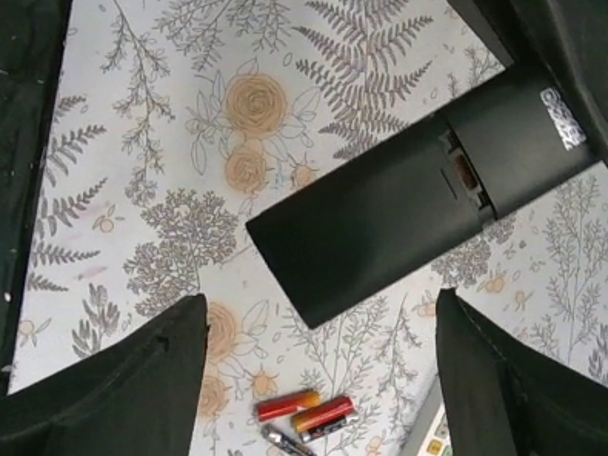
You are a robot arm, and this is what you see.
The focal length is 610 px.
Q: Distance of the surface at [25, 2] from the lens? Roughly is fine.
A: 13 inches
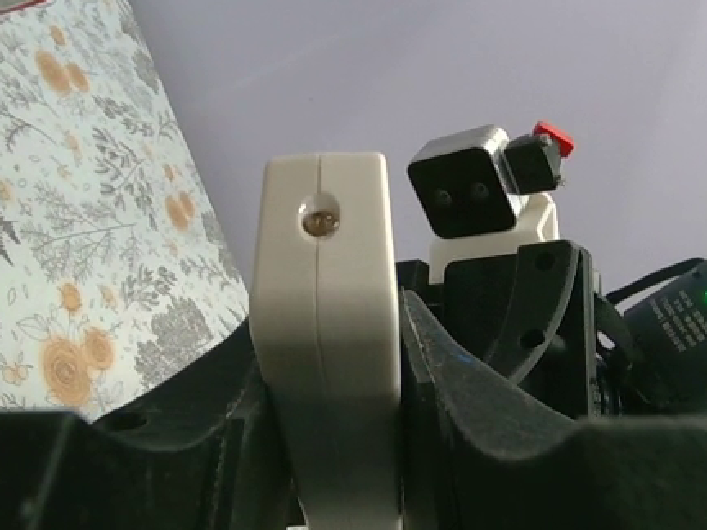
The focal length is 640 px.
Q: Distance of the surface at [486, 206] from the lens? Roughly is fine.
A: 11 inches
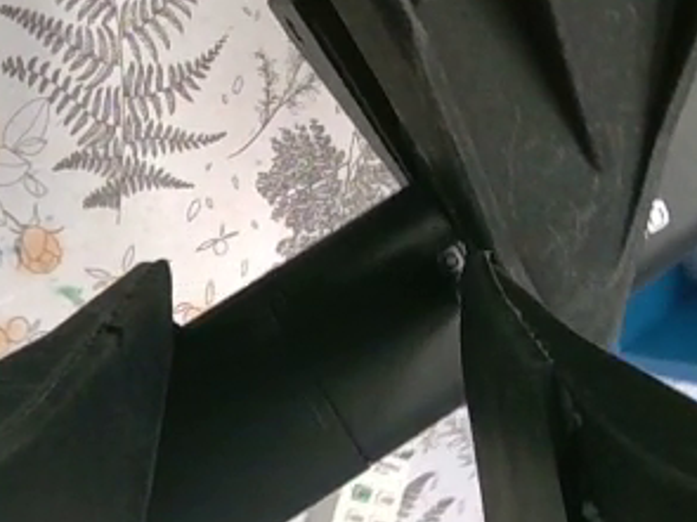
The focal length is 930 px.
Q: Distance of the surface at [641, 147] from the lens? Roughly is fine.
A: 6 inches
